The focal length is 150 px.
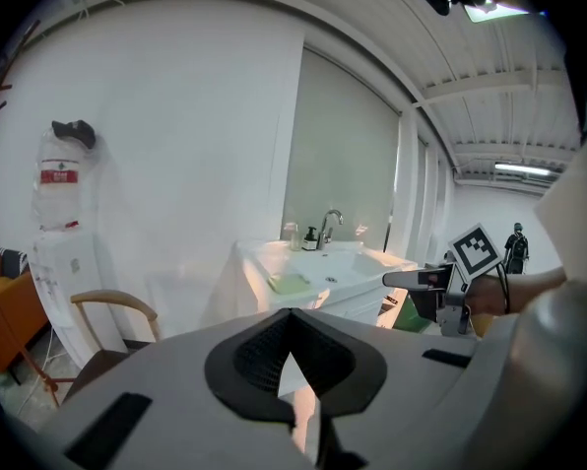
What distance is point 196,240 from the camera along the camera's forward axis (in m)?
0.668

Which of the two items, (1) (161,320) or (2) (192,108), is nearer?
(2) (192,108)

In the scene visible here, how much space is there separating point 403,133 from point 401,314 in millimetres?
2227

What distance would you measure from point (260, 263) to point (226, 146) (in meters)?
0.603

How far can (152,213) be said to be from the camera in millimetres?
544

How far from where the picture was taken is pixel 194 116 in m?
0.532

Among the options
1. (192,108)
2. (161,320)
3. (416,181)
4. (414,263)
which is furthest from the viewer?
(416,181)

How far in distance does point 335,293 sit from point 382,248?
1.633 m

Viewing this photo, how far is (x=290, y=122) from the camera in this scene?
75.3cm

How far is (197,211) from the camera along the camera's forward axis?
0.646m

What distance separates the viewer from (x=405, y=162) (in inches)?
61.49

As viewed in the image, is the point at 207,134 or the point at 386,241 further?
the point at 386,241

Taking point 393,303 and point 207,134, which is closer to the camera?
point 207,134

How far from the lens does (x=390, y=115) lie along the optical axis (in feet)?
4.711

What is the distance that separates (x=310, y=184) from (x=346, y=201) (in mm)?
399

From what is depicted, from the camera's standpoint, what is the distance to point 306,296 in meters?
0.386

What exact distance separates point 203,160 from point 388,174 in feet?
6.071

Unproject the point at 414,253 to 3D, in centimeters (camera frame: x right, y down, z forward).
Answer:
(209.6, 33.1, 218.3)

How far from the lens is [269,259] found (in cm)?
68.6

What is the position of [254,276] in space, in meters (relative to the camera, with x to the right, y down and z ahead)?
(-0.124, 0.134, 0.459)

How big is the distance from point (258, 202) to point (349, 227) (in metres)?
0.911

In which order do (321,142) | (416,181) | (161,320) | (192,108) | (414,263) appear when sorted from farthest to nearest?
(416,181) → (321,142) → (414,263) → (161,320) → (192,108)

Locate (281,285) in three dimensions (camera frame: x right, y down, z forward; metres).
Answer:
(-0.037, 0.154, 0.441)
